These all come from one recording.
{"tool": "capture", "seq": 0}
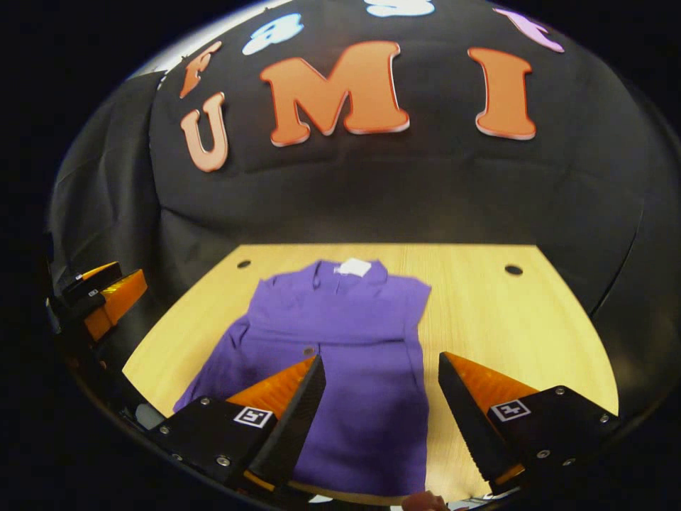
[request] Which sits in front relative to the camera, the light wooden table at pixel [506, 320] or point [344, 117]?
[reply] the light wooden table at pixel [506, 320]
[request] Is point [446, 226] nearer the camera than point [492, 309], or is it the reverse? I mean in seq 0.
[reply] point [492, 309]
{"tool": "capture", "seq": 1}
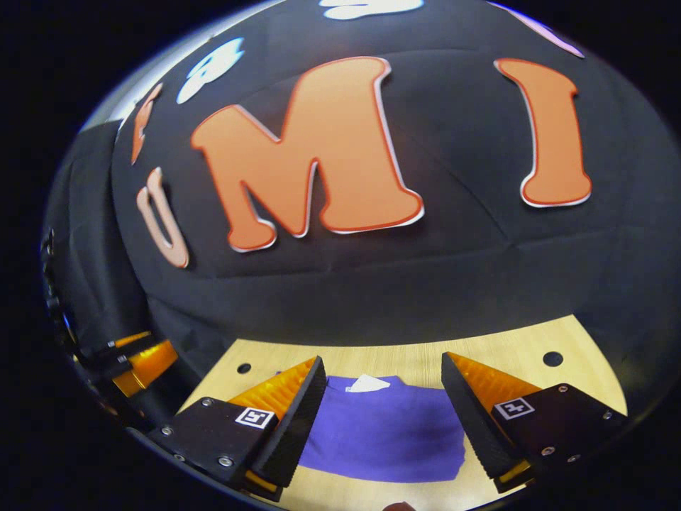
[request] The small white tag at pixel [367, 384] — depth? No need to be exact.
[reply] about 425 mm
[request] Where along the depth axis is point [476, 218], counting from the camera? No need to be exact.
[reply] about 282 mm
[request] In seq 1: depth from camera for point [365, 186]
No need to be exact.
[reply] about 291 mm
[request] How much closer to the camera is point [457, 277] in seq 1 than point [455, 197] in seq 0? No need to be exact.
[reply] 159 mm
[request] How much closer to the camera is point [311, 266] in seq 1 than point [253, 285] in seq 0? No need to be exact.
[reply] 209 mm
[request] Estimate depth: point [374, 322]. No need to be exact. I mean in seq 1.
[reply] about 475 mm
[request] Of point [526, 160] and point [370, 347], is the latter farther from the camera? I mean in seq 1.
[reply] yes
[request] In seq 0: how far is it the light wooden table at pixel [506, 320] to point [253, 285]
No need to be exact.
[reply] about 640 mm
